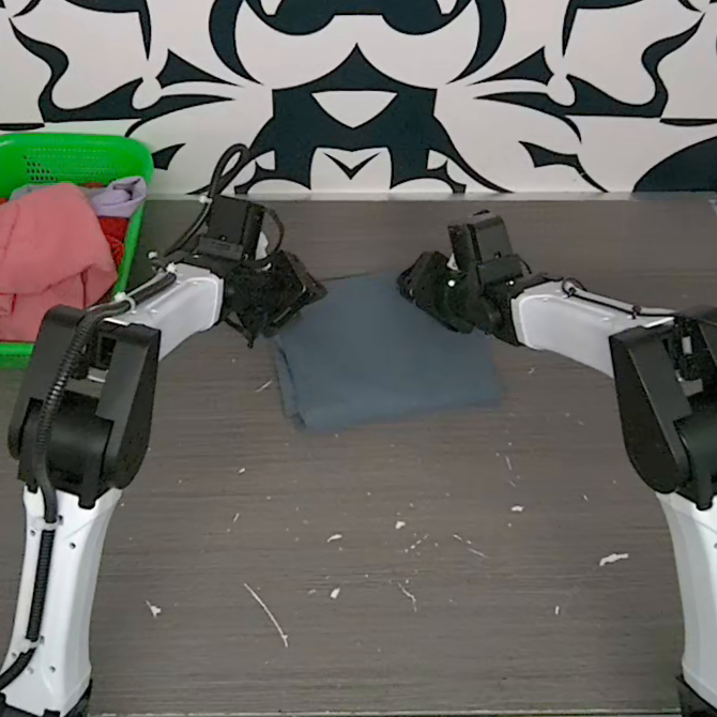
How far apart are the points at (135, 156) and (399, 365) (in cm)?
49.6
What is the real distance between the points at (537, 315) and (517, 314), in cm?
2.7
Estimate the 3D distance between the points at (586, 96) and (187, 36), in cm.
56.2
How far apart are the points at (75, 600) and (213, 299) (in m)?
0.296
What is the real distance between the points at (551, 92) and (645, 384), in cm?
64.6
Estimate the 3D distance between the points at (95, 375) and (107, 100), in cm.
64.0
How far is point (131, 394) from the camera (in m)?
0.615
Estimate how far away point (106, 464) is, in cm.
60.5
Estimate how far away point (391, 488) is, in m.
0.941
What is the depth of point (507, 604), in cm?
85.9
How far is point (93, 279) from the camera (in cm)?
98.6
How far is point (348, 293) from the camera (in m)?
1.057
